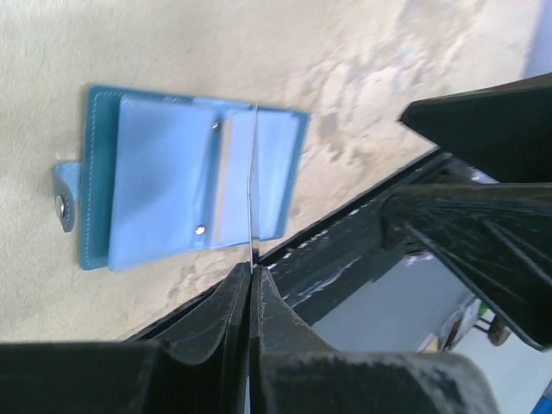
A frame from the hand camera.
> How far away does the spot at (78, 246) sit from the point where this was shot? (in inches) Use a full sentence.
The range from the camera to the spot at (78, 246) is 8.2 in.
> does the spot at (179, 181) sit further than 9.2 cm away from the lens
Yes.
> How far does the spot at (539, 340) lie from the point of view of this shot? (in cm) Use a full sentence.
The camera sees the spot at (539, 340) at a depth of 13.6 cm.
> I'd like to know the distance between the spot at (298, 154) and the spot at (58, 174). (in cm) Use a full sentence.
The 3D distance between the spot at (298, 154) and the spot at (58, 174) comes to 16.8 cm.
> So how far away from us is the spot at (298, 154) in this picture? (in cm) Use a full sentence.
Seen from the camera, the spot at (298, 154) lies at a depth of 29.2 cm.
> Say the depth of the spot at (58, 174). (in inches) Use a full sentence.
The range from the camera to the spot at (58, 174) is 7.3 in.
